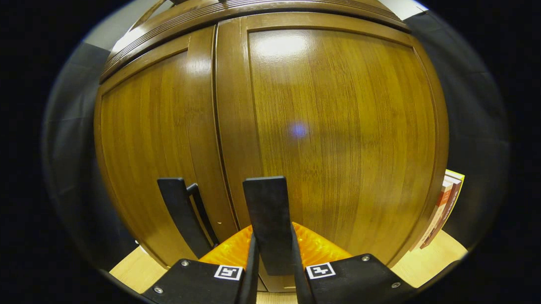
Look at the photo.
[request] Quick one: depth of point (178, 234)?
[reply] approx. 0.165 metres
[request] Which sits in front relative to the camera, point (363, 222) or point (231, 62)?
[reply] point (231, 62)
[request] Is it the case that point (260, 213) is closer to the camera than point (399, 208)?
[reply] yes
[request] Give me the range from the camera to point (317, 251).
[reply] approx. 0.086 metres
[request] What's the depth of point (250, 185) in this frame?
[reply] approx. 0.105 metres
